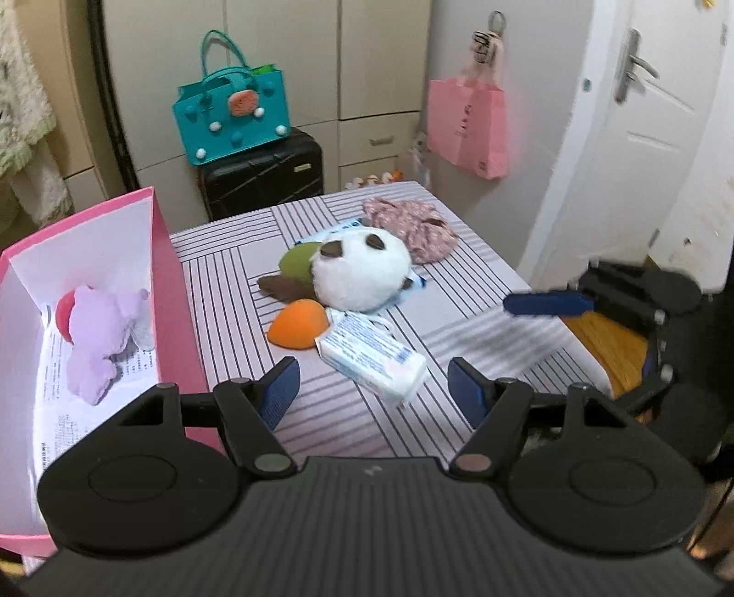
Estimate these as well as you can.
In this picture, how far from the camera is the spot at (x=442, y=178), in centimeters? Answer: 119.4 cm
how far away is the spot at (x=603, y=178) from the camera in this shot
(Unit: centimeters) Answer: 80.8 cm
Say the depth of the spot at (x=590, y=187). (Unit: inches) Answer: 32.1 in
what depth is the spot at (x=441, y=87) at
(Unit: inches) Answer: 36.1 in
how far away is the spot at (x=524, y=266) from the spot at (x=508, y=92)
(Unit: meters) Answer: 0.520 m
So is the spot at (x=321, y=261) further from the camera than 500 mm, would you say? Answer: no
